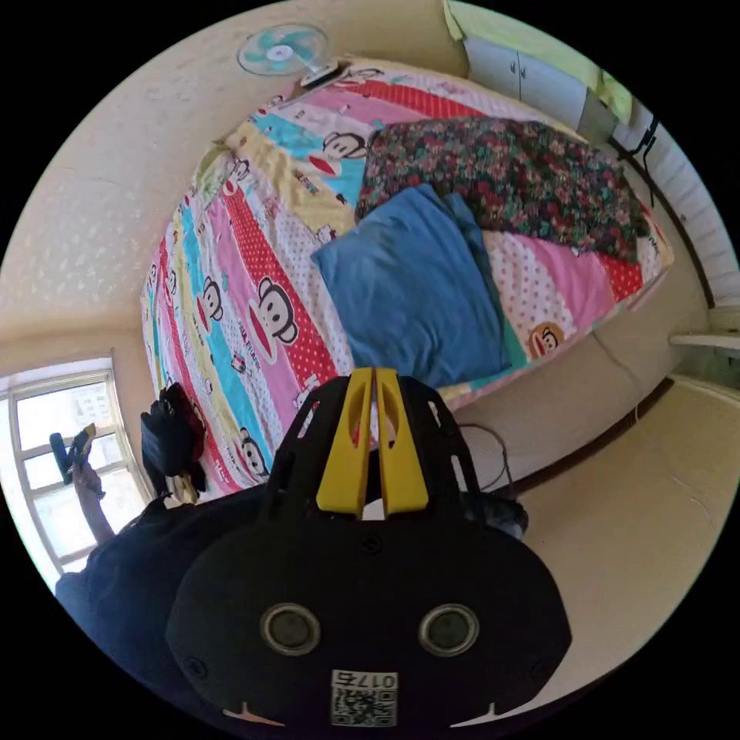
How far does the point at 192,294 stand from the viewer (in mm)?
661

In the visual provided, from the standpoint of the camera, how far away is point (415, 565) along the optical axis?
0.039 meters

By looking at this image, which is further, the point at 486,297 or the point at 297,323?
the point at 297,323

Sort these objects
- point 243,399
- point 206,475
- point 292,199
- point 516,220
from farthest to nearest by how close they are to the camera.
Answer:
point 206,475, point 243,399, point 292,199, point 516,220

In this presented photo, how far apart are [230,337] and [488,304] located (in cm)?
68.2

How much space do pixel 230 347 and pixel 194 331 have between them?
11.11 inches

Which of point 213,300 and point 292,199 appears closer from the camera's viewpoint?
point 292,199

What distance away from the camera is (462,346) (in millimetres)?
326

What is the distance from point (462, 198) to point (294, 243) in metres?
0.379

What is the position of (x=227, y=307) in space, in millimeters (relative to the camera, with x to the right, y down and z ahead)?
(-449, -220, 575)

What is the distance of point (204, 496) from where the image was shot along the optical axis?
2.892 ft

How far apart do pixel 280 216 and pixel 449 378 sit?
1.866 ft

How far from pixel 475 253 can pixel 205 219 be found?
3.538ft

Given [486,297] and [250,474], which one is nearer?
[486,297]

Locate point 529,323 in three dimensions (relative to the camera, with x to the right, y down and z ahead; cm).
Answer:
(25.5, -8.7, 28.8)

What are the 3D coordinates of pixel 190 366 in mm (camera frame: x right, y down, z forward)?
(-743, -47, 714)

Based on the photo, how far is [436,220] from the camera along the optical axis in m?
0.286

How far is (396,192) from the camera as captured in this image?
1.046ft

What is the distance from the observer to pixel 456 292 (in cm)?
31.1

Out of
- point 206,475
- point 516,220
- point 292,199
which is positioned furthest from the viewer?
point 206,475

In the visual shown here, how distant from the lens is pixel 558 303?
0.258 m

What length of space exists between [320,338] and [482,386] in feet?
1.088

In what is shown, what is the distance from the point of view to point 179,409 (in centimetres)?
72.3
